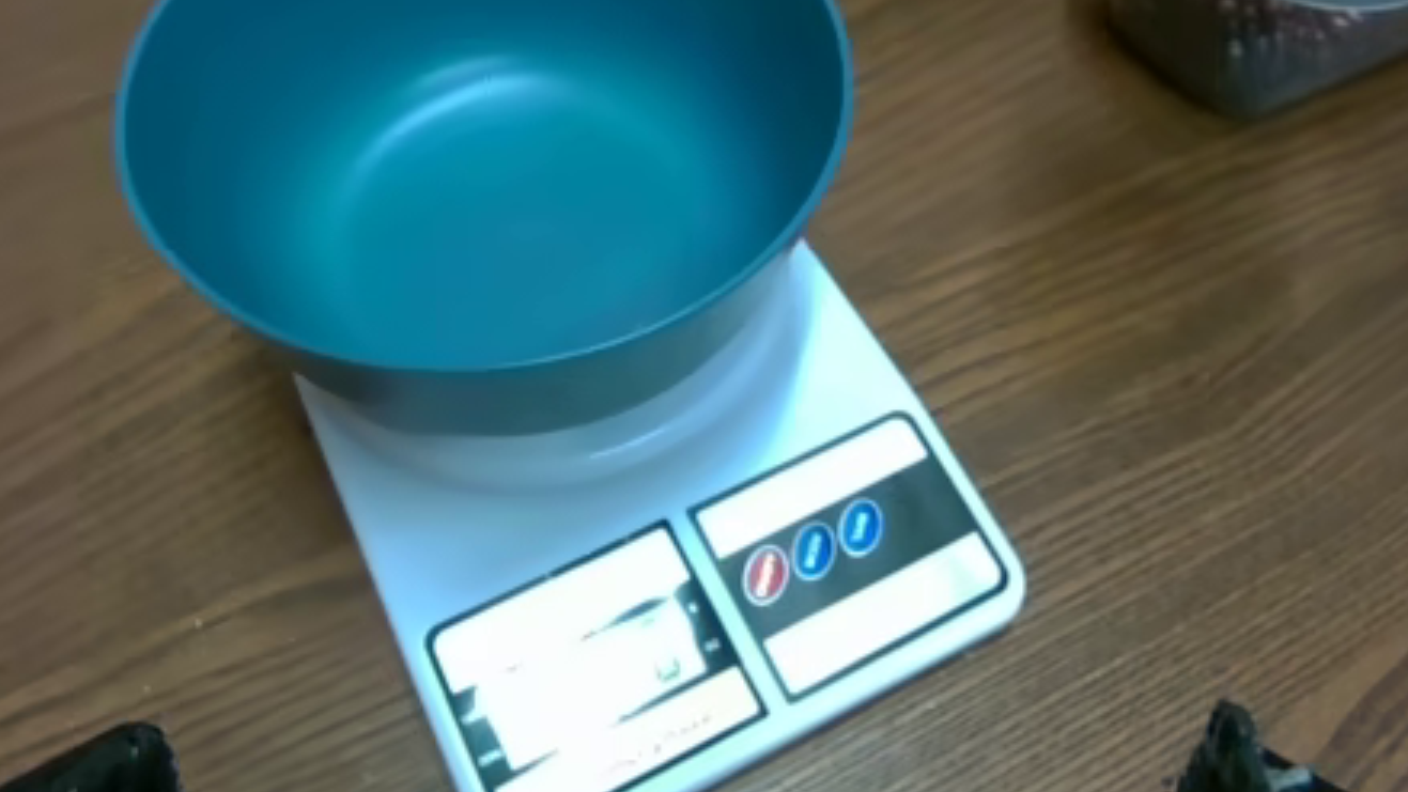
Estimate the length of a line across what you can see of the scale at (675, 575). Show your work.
Physical size: about 15.0 cm
Edge pixels: (398, 637), (930, 422)
Size in the image = sqrt((930 - 398)^2 + (637 - 422)^2) = 574 px
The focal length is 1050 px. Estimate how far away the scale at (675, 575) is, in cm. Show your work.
Depth = focal length * physical size / size in the image = 1050 * 15.0 / 574 = 27.4 cm
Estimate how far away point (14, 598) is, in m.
0.280
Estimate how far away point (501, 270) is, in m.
0.292
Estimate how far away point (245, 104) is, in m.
0.268
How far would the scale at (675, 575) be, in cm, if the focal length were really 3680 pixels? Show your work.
Depth = focal length * physical size / size in the image = 3680 * 15.0 / 574 = 96.2 cm
